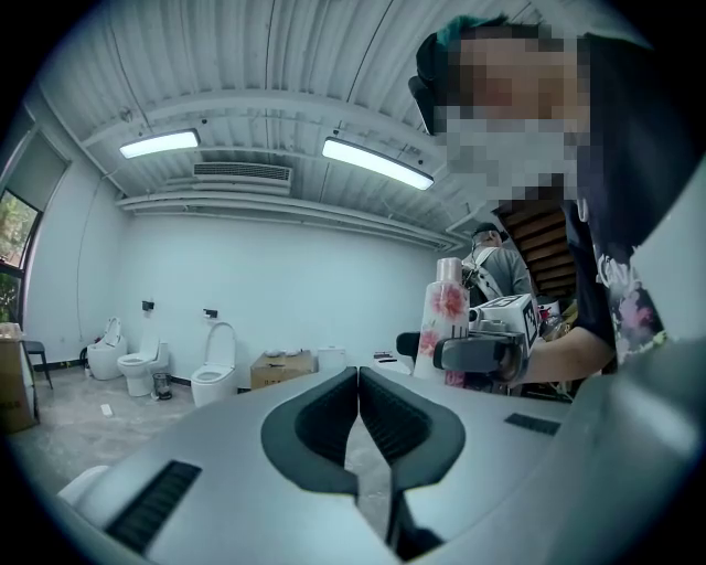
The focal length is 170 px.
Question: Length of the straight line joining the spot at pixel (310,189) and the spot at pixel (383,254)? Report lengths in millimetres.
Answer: About 1712 millimetres

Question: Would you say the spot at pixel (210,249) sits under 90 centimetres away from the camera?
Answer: No

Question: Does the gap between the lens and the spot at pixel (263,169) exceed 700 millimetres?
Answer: Yes

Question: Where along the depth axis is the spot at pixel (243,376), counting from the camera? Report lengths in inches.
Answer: About 78.8 inches

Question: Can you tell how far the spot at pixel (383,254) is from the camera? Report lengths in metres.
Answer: About 3.067 metres

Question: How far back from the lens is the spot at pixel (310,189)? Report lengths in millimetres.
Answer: About 2452 millimetres

